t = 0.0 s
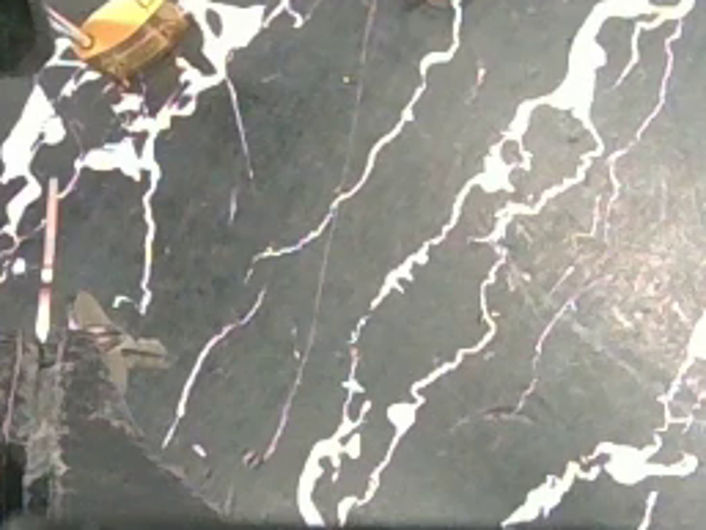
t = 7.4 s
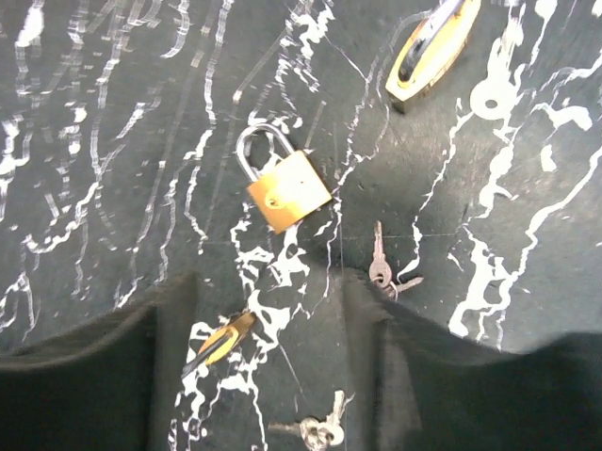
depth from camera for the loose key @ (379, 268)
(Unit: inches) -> 8.5 inches
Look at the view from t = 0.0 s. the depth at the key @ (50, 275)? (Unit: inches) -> 13.9 inches
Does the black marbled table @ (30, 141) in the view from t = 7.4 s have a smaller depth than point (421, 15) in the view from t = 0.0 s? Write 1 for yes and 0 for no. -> 1
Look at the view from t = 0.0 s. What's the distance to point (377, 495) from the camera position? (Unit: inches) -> 12.9 inches
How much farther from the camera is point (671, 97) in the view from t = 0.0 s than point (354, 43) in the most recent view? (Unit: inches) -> 4.6 inches
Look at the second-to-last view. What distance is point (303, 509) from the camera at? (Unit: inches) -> 13.0 inches
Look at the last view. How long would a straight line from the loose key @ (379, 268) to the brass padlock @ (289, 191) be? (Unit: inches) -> 2.5 inches
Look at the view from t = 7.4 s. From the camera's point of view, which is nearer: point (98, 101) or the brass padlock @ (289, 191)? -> The brass padlock @ (289, 191)
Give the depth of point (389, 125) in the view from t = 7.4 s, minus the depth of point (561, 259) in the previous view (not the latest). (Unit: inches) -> -4.6 inches
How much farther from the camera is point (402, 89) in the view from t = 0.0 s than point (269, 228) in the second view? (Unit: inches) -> 4.2 inches
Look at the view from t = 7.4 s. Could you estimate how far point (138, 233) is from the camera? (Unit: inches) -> 10.2 inches
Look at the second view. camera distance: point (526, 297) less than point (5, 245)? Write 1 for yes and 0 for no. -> 1
